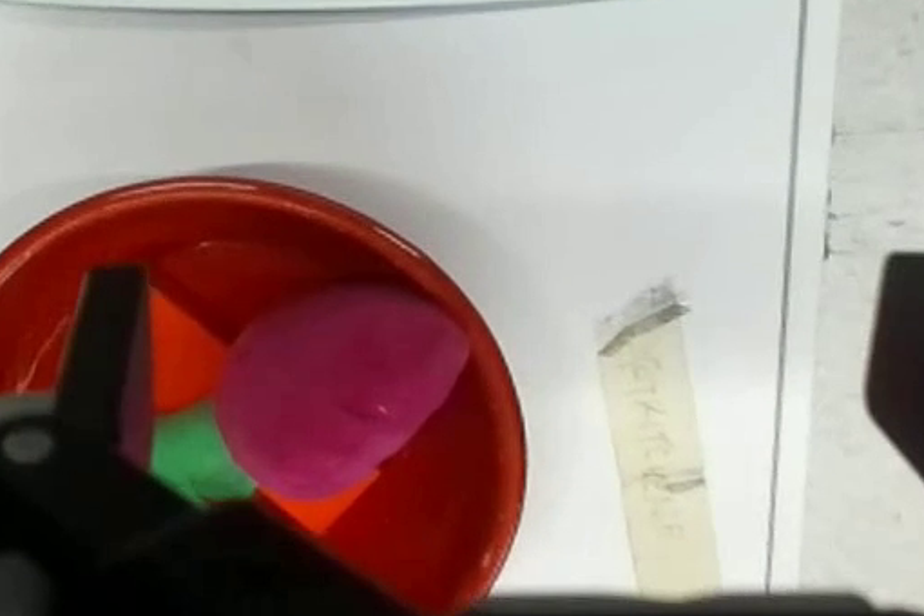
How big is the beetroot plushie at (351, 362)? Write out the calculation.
Real size ~ 6.6 cm
Edge pixels: (238, 467), (423, 296)
Size in pixels = sqrt((423 - 238)**2 + (467 - 296)**2) = 252 px
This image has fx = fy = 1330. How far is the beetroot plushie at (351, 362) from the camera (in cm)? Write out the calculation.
Depth = focal length * real size / size in pixels = 1330 * 6.6 / 252 = 34.8 cm
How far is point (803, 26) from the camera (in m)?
0.351
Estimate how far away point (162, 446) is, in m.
0.369
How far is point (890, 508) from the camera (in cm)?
129.8
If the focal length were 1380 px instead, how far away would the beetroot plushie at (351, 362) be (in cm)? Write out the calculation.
Depth = focal length * real size / size in pixels = 1380 * 6.6 / 252 = 36.1 cm
